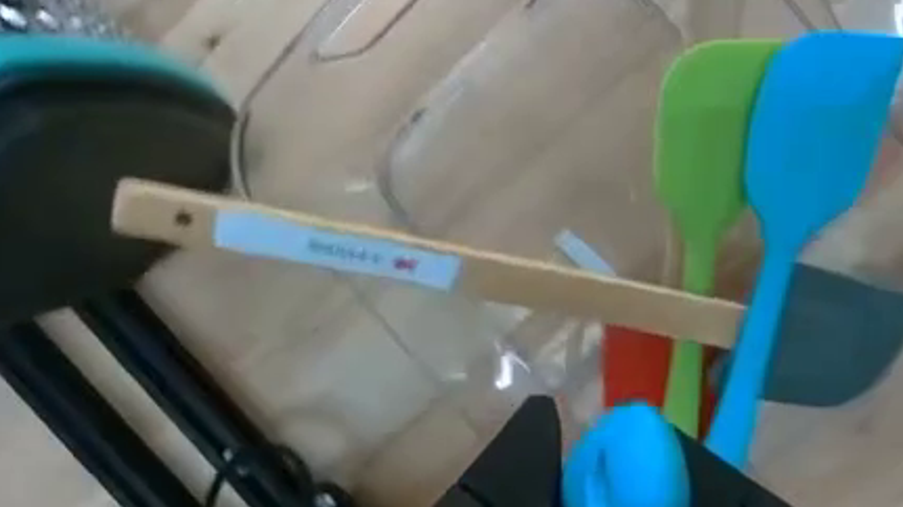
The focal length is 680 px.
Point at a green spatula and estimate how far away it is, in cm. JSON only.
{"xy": [711, 84], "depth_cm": 21.2}
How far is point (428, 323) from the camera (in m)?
0.321
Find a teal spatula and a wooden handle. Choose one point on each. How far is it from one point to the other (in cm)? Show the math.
Teal spatula: pixel (832, 74), depth ≈ 20.0 cm
Wooden handle: pixel (174, 216), depth ≈ 18.4 cm
Difference in the image plane ≈ 19.3 cm
Depth difference = 20.0 - 18.4 = 1.6 cm
Total distance = √(difference in the image plane² + depth difference²) = √(19.3² + 1.6²) = 19.4 cm
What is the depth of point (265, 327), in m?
0.328
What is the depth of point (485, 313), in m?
0.318
